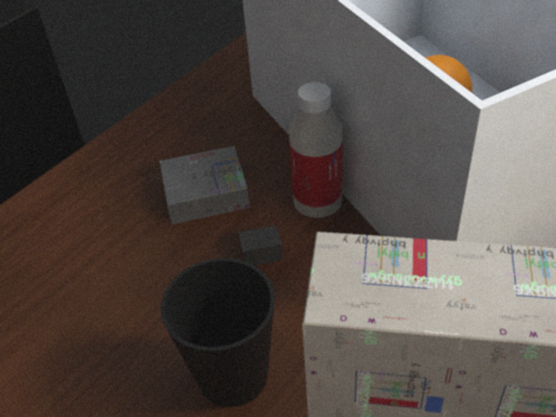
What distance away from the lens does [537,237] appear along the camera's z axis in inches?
24.54

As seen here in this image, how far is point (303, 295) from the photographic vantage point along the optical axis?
2.081 feet

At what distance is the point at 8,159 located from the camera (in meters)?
1.784

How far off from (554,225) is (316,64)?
0.268 meters

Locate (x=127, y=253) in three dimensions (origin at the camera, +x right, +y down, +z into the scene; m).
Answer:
(-0.151, 0.045, 0.685)

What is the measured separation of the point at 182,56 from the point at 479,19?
194.0 cm

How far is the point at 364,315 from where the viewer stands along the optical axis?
0.312m

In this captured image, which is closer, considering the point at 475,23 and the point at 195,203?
the point at 195,203

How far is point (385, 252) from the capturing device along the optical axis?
338 millimetres

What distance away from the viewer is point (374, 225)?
2.244ft

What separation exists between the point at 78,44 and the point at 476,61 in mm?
2199

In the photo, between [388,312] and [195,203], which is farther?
[195,203]

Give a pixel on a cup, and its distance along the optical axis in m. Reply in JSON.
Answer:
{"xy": [221, 319], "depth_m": 0.574}

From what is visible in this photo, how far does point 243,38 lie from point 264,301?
525 millimetres

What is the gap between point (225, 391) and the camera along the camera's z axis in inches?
21.00

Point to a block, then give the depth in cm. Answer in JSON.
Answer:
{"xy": [261, 245], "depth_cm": 65.0}

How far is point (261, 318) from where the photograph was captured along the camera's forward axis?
55.2 centimetres

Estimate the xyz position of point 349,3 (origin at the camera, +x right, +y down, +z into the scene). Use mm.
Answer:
(60, -171, 570)
